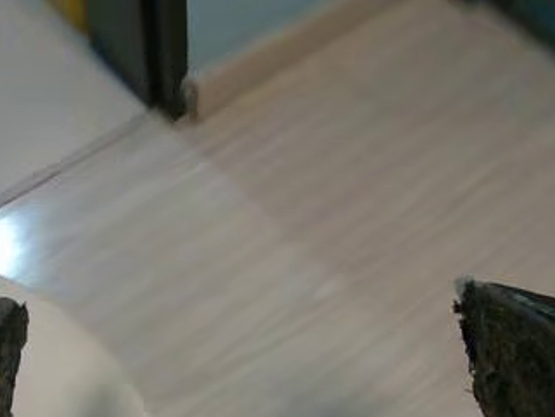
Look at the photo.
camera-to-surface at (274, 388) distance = 709 millimetres
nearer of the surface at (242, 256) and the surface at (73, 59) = the surface at (242, 256)
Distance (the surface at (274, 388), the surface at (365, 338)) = 114 millimetres
